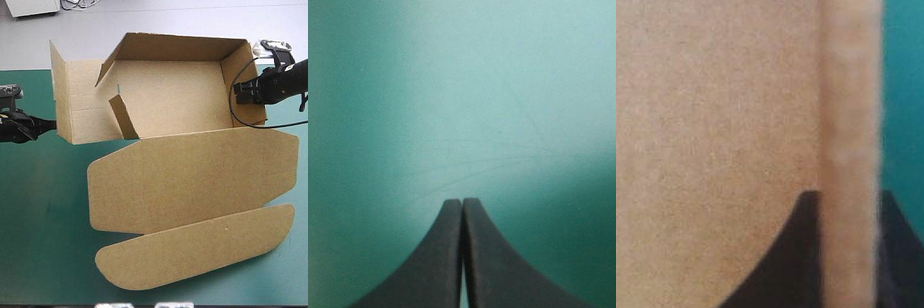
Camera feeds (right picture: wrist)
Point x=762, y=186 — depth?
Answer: 6.4 in
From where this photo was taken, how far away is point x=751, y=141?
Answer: 6.3 in
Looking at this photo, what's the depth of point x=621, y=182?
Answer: 6.8 in
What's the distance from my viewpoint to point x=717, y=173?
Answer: 6.5 in
